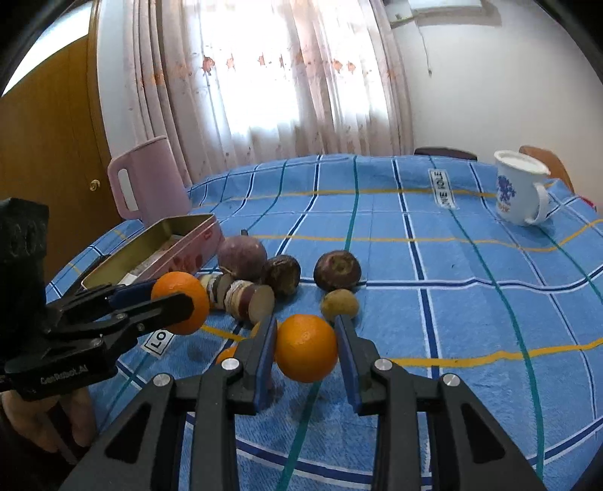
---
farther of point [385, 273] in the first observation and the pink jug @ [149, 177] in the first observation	the pink jug @ [149, 177] in the first observation
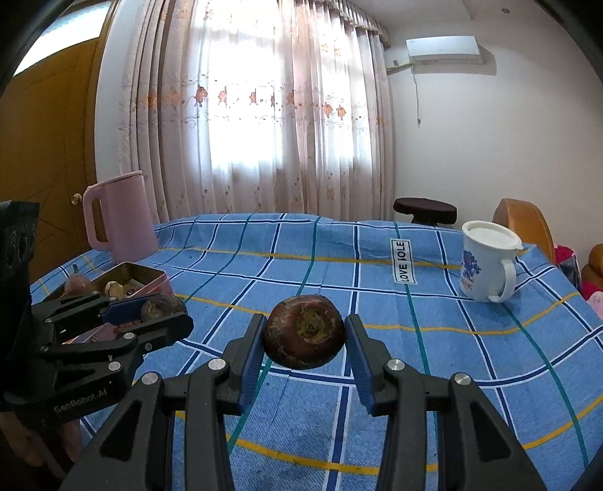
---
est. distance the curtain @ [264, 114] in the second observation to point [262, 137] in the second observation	16 cm
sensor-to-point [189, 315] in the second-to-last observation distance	13 cm
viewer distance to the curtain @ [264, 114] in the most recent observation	122 cm
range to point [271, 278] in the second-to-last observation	19 cm
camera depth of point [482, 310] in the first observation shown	14 cm
